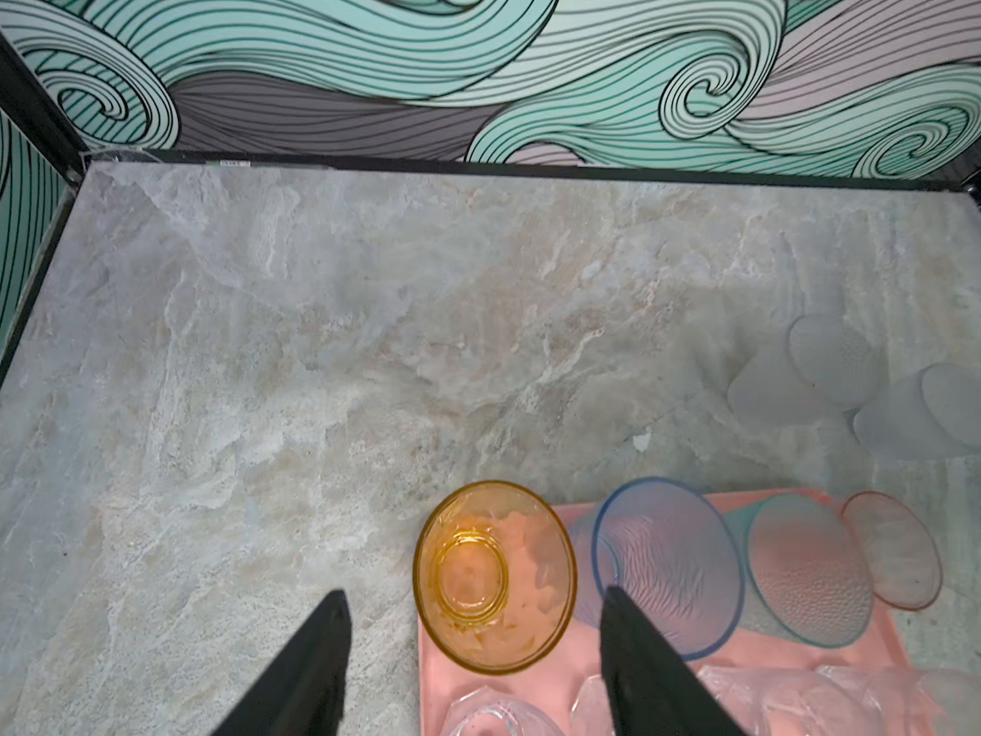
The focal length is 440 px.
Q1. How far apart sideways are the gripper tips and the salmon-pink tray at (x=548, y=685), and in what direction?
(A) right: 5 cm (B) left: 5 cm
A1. A

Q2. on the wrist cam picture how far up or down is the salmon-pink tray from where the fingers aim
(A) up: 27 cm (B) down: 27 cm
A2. B

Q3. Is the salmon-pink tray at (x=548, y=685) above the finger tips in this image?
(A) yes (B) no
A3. B

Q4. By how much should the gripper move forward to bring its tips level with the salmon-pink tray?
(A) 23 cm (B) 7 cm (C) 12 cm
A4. C

